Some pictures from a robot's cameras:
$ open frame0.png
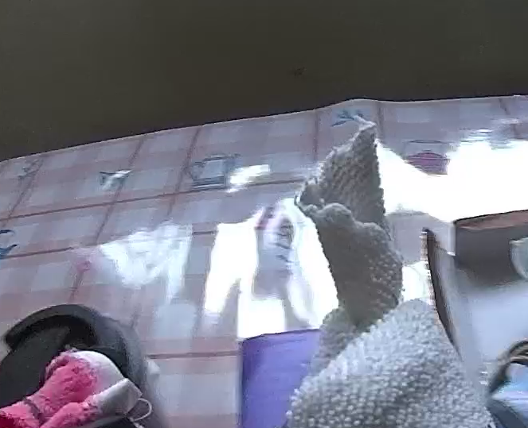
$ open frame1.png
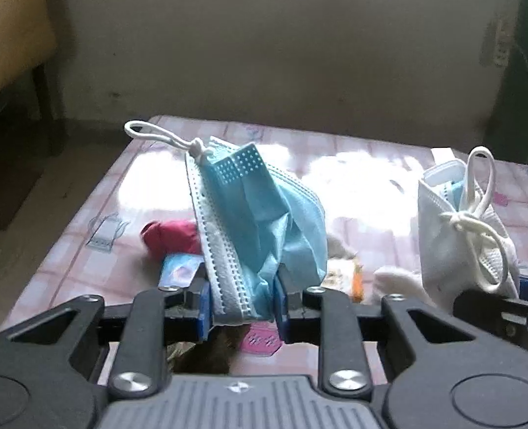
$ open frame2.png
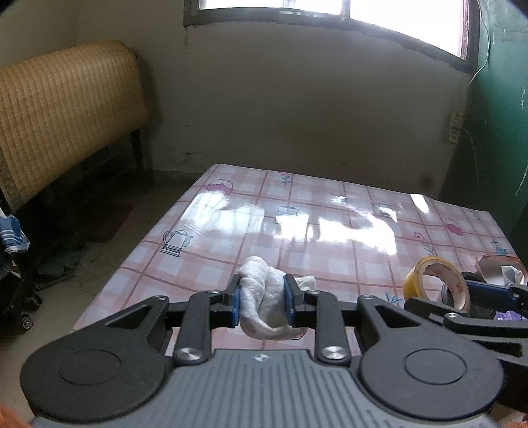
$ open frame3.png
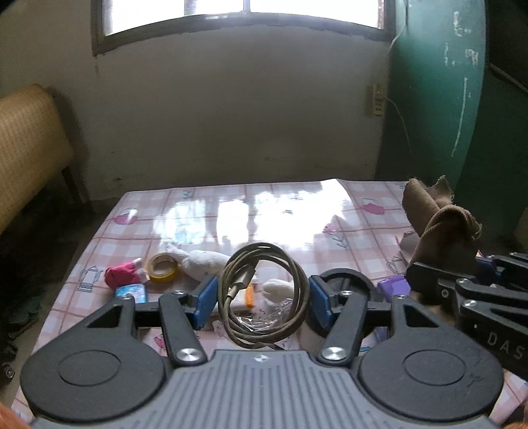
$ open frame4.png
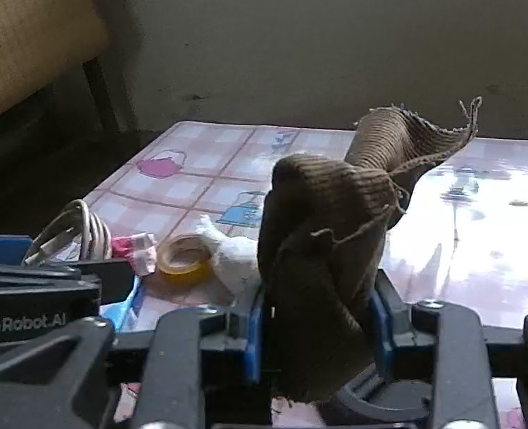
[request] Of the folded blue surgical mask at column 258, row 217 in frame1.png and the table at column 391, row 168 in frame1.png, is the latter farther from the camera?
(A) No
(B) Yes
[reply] B
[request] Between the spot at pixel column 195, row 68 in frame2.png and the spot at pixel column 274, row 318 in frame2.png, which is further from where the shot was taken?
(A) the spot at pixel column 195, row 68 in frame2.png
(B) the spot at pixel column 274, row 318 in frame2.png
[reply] A
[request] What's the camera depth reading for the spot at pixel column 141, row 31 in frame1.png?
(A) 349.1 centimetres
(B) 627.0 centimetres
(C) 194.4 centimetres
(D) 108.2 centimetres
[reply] D
